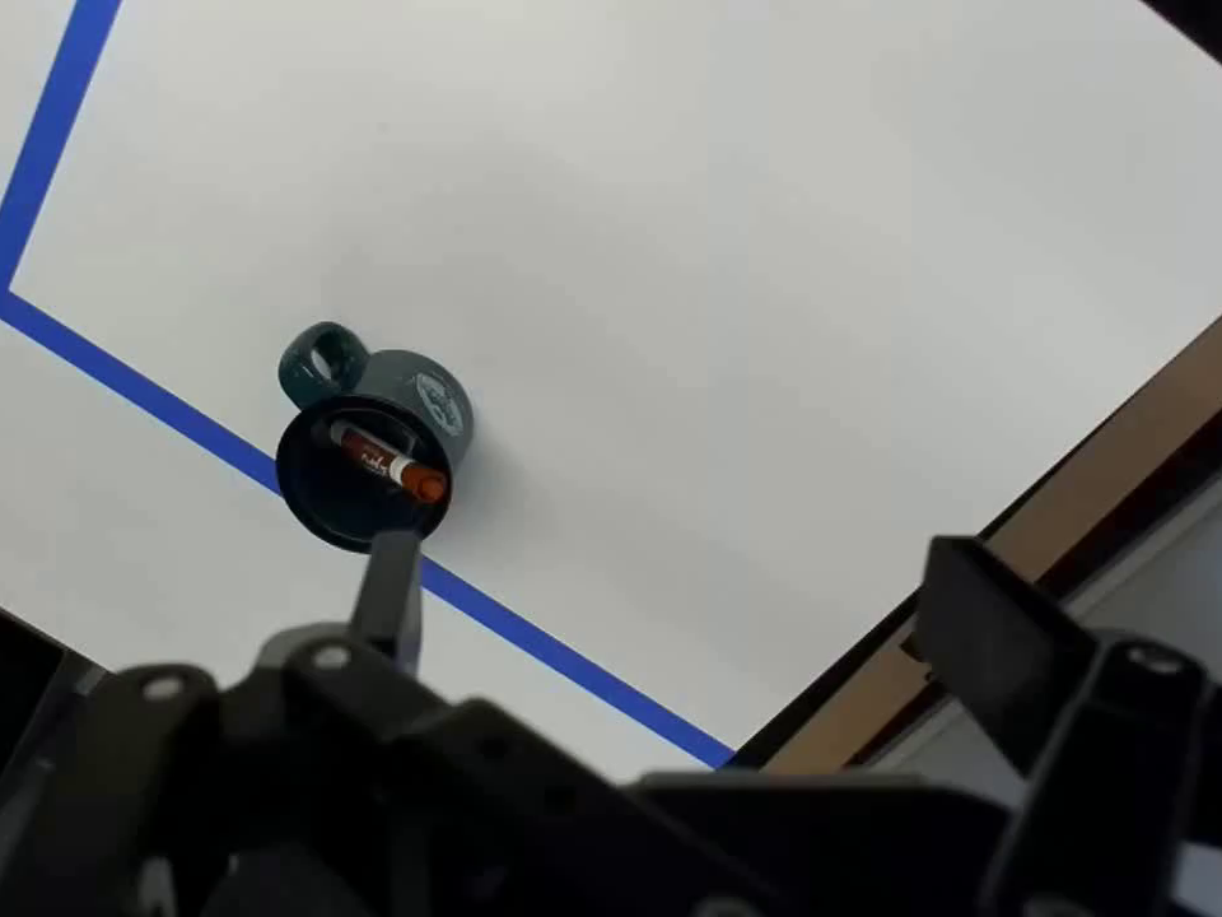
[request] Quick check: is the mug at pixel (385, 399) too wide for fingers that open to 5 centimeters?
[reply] yes
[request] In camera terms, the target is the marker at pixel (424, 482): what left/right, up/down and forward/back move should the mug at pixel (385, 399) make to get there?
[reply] 2.2 centimeters to the right, 4.6 centimeters down, 0.1 centimeters back
